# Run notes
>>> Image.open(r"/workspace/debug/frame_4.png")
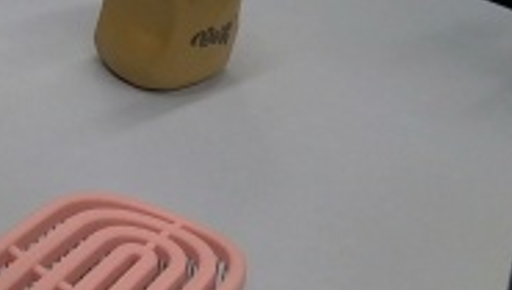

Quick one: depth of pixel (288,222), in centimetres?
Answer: ~27.7 cm
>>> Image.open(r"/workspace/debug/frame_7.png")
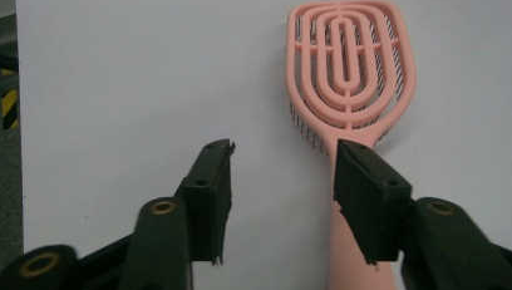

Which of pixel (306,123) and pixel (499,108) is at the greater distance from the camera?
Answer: pixel (499,108)
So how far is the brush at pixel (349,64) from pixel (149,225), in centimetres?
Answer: ~14.8 cm
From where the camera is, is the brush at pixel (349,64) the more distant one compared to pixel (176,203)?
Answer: yes
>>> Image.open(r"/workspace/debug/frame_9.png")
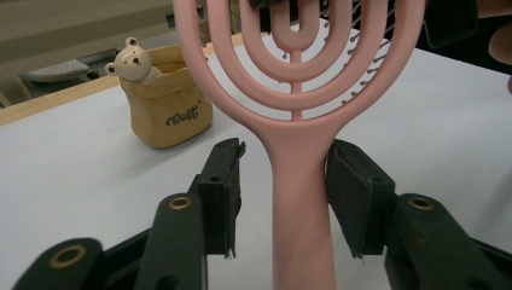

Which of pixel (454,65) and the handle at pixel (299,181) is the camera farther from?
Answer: pixel (454,65)
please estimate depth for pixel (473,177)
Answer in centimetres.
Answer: ~22.1 cm
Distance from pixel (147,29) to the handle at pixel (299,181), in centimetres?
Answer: ~152.9 cm
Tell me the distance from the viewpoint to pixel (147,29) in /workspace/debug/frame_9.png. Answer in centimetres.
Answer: ~136.3 cm
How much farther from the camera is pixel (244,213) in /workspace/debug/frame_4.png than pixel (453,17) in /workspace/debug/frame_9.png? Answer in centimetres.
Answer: 16.3 cm
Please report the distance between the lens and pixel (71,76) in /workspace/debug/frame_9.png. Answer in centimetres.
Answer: ~162.8 cm
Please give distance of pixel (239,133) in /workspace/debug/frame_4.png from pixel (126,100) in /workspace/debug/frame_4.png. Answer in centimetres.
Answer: ~6.5 cm
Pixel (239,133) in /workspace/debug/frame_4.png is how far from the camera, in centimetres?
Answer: ~33.0 cm
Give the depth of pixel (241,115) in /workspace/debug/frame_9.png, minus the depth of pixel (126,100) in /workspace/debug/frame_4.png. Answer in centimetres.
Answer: -25.0 cm
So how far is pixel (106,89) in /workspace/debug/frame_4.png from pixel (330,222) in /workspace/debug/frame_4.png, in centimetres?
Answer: ~14.6 cm
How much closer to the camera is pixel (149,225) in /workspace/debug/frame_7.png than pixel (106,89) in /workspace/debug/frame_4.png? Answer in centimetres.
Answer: 27.3 cm
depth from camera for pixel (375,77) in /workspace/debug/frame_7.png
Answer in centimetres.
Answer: ~16.1 cm
